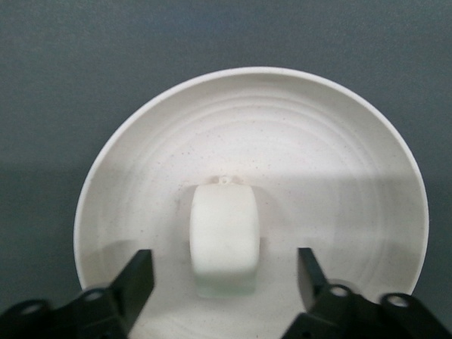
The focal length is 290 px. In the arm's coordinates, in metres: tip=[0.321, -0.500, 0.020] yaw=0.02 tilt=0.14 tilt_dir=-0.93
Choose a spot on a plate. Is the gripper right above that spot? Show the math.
Plate: pixel (330, 170)
Going straight down, the gripper lands at: (226, 271)
Error right in the picture: about 0.066 m
Error up in the picture: about 0.051 m
Picture right, in the arm's axes = (cos(yaw), sin(yaw)) = (cos(0.02), sin(0.02)) = (1.000, 0.020)
Picture up, in the arm's axes = (-sin(yaw), cos(yaw)) = (-0.020, 1.000)
Move = error right * picture right + error up * picture up = 0.066 * (1.000, 0.020) + 0.051 * (-0.020, 1.000) = (0.065, 0.052) m
Target = tip + move = (0.321, -0.500) + (0.065, 0.052) = (0.386, -0.448) m
Length of the move = sqrt(0.065^2 + 0.052^2) = 0.083 m
Lined up (within 0.02 m)? 0.083 >= 0.02, so no
